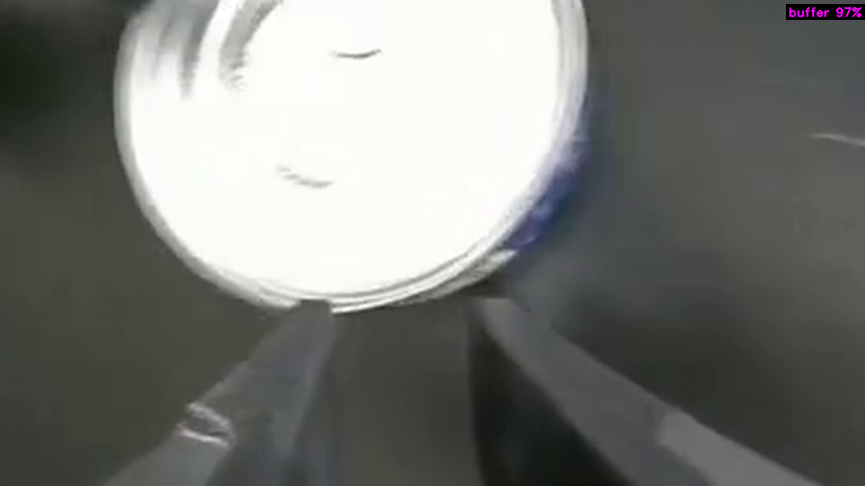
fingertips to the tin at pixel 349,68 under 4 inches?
yep
